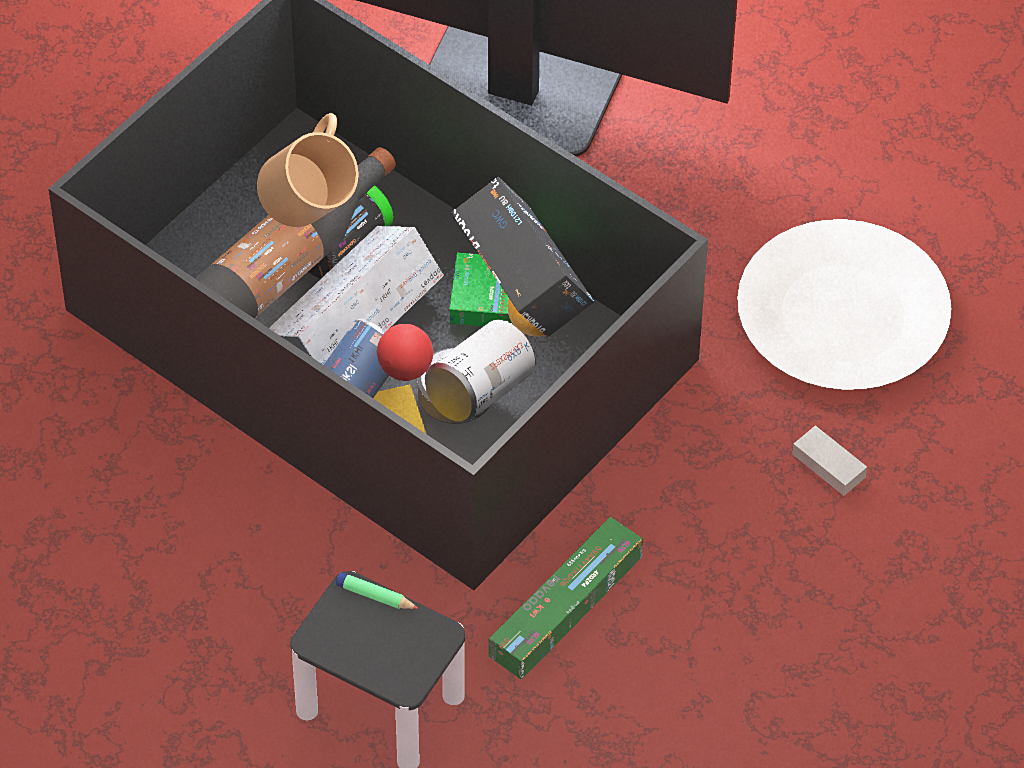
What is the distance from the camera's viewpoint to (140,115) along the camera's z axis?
170.02 inches

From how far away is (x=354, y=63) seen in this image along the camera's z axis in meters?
4.453

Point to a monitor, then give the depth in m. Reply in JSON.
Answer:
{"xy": [577, 54], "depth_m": 4.543}

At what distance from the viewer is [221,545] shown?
4247mm

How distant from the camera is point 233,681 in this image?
4.146 meters

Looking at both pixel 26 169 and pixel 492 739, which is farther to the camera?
pixel 26 169

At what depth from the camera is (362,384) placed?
426.3 centimetres

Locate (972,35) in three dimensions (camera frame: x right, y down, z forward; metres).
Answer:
(0.553, -0.419, 4.686)

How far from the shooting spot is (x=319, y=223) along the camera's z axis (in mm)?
4321

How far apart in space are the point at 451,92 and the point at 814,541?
0.644 m

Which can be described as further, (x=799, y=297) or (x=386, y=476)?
(x=799, y=297)

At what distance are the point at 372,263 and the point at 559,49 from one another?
383 millimetres

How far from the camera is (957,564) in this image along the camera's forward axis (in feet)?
13.907

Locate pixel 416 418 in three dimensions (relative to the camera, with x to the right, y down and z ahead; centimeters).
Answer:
(-10.5, 3.8, 429.4)

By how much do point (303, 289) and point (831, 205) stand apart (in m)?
0.622

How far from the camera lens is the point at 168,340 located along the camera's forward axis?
430.8 centimetres

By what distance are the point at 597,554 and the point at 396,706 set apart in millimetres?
334
